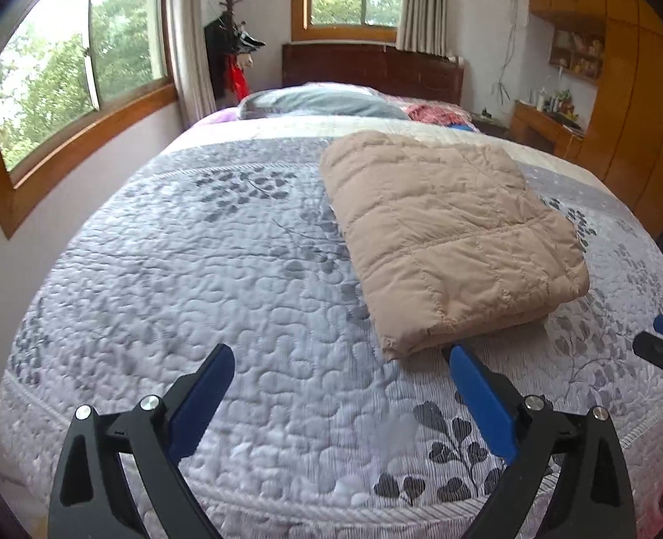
Does the spot at pixel (271, 74) appear closer to the camera than the spot at pixel (229, 76) in this picture?
Answer:
No
Estimate the camera's range to the spot at pixel (489, 89). Use m.
Answer:
2.15
What's the camera depth reading for the spot at pixel (389, 263) (m)?
Answer:
0.22
